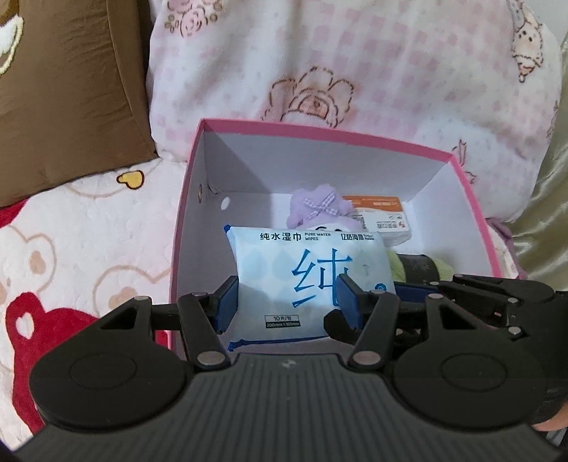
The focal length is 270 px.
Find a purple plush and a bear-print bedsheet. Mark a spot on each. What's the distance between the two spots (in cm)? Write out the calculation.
Purple plush: at (318, 209), depth ≈ 24.1 cm
Bear-print bedsheet: at (91, 242), depth ≈ 23.4 cm
Difference in the image plane ≈ 24.6 cm
Depth difference = 24.1 - 23.4 = 0.7 cm
Total distance = √(difference in the image plane² + depth difference²) = √(24.6² + 0.7²) = 24.6 cm
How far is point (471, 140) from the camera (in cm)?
27.2
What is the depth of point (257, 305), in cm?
14.0
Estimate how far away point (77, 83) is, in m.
0.187
